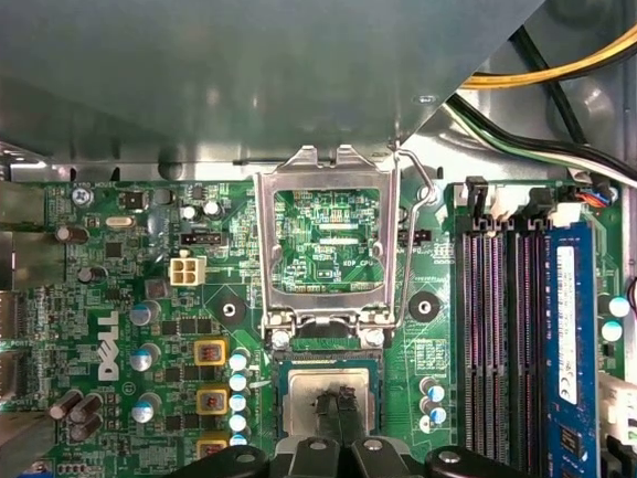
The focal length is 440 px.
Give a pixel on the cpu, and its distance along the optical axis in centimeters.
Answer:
(303, 402), 16.1 centimeters

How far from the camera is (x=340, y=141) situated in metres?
0.143

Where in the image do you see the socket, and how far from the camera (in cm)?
(327, 356), 16.6 cm

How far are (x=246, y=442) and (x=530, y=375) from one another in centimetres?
10.9

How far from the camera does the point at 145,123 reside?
0.396 feet

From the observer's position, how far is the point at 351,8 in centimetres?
6.4

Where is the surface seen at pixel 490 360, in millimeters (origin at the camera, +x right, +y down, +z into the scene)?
(66, 46, 167)

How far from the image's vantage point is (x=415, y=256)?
0.562ft

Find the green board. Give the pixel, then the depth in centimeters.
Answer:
(125, 303), 16.6 centimeters

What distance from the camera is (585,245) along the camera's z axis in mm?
144

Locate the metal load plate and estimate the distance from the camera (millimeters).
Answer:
(330, 165), 144 millimeters

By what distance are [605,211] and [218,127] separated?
15.4 centimetres

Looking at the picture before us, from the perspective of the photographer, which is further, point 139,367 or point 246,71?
point 139,367

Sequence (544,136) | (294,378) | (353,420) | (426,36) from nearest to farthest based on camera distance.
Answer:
(426,36) → (353,420) → (294,378) → (544,136)

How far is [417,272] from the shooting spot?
0.171 meters

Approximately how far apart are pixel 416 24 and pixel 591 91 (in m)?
0.159

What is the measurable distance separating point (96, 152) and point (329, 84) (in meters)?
0.103

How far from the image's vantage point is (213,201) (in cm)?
16.2

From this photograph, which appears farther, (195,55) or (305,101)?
(305,101)

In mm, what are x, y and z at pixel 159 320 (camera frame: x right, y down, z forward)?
(-61, 31, 167)

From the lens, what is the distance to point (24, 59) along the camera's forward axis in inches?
3.13
